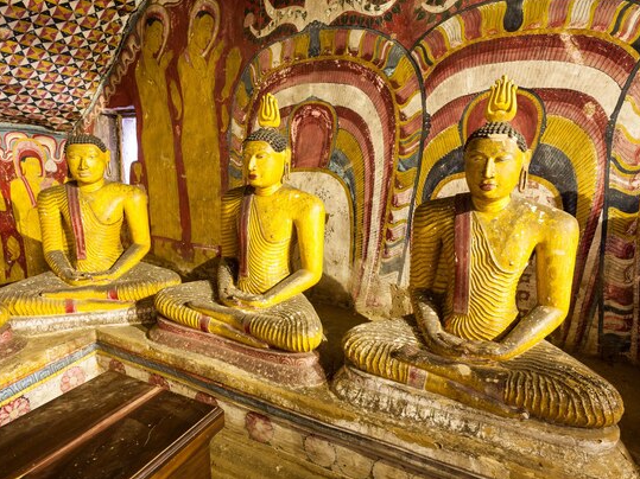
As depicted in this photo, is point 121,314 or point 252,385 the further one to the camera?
point 121,314

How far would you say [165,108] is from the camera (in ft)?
13.5

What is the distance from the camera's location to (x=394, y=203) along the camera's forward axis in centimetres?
319

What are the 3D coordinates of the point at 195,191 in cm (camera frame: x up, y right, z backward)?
(47, -122, -411)

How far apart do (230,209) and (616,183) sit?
7.80 ft

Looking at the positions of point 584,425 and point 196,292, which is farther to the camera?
point 196,292

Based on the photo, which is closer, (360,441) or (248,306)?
(360,441)

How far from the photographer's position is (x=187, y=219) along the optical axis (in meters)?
4.23

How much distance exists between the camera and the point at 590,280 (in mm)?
2676

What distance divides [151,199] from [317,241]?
8.47 feet

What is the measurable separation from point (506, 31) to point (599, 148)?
900 mm

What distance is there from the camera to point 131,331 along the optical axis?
2886 mm

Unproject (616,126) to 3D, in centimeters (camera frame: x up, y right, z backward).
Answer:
(65, 170, -246)

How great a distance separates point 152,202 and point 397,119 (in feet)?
8.97

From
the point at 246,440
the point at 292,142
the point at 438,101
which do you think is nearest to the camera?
the point at 246,440

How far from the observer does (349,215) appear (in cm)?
342

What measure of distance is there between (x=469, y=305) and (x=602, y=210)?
1.12m

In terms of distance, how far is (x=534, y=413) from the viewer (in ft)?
5.89

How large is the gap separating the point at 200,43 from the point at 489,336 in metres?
3.39

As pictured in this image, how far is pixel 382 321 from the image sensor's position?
240cm

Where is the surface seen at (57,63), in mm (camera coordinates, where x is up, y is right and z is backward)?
(1592, -2369, -3766)

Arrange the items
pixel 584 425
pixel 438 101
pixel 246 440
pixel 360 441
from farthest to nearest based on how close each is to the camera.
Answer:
1. pixel 438 101
2. pixel 246 440
3. pixel 360 441
4. pixel 584 425

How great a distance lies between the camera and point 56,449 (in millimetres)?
1456
